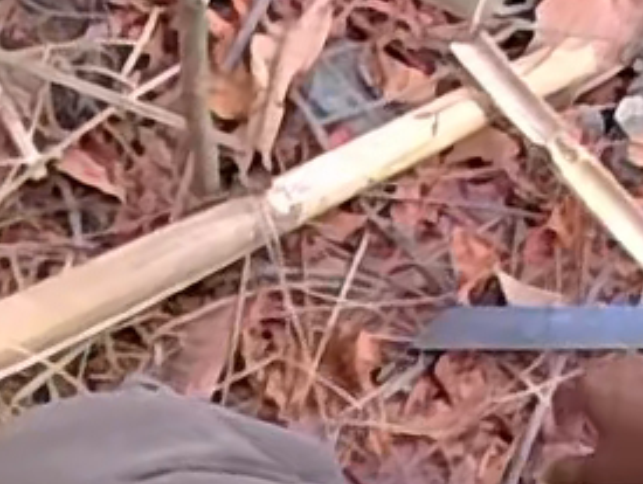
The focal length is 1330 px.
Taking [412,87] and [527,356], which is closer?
[527,356]

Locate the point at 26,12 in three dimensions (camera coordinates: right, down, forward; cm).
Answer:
(-22.3, -17.4, 103.3)

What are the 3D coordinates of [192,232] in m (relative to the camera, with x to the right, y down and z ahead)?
(-0.081, -0.006, 0.853)

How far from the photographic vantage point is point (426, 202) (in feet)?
3.159

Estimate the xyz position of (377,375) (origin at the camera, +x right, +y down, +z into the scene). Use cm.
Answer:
(3.9, 9.2, 91.4)

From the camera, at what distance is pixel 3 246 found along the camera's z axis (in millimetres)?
919

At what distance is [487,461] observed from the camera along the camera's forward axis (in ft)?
2.897

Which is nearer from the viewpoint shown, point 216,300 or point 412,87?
point 216,300

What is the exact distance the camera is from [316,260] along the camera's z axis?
3.047 feet

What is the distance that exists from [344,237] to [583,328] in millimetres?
177

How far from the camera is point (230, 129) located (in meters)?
0.957

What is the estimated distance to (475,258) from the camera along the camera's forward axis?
951mm

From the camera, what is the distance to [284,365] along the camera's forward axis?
0.881m

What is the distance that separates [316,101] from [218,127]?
0.272 feet

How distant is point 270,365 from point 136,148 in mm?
196

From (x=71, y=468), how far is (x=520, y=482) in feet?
1.631

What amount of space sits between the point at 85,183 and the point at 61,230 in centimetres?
3.8

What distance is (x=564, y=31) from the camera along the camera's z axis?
104.1cm

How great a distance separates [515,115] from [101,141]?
29.6cm

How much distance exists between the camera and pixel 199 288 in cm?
90.1
